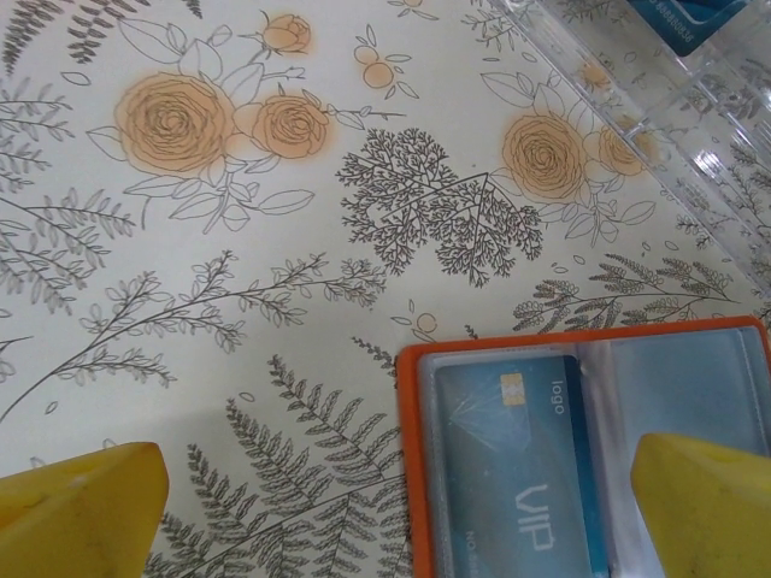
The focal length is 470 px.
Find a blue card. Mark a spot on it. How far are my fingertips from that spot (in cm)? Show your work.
Where the fingertips would meet: at (398, 461), depth ≈ 9.4 cm
Blue card: at (518, 460), depth ≈ 16.1 cm
Ahead = object depth - fingertip depth = 16.1 - 9.4 = 6.7 cm
Right of the fingertips ≈ 4.3 cm
Down from the fingertips ≈ 2.4 cm
Total distance = √(ahead² + right² + down²) = √(6.7² + 4.3² + 2.4²) = 8.3 cm
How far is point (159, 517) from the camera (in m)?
0.093
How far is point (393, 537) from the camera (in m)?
0.158
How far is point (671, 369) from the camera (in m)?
0.178
